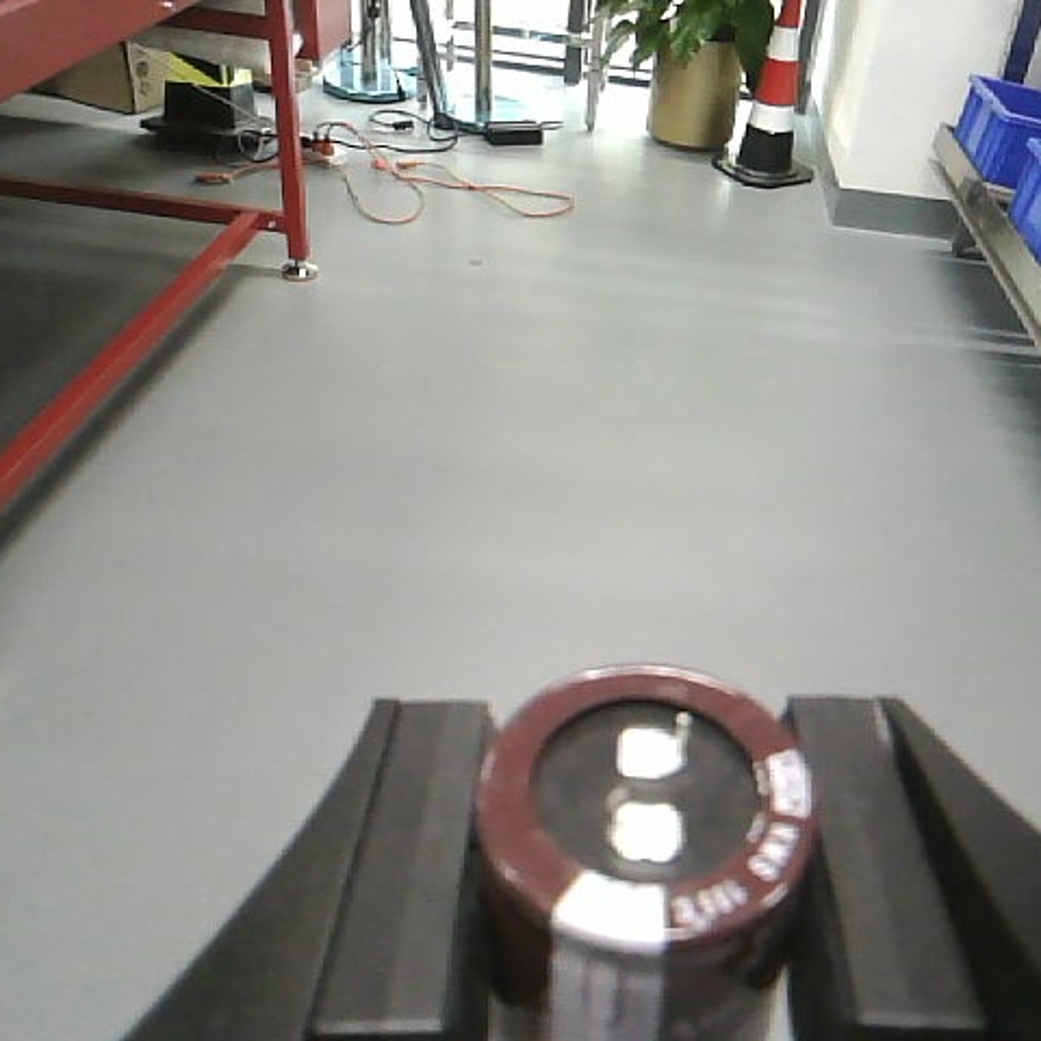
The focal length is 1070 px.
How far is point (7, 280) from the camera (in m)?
2.36
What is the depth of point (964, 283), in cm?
280.8
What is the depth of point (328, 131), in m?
3.22
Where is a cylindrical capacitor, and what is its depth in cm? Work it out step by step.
Pixel: (647, 797)
Opposite edges: (484, 853), (810, 853)
Size in the image = 810 - 484 = 326 px
Real size ≈ 2.9 cm
Depth = focal length × real size / size in the image = 1070 × 2.9 / 326 = 9.5 cm
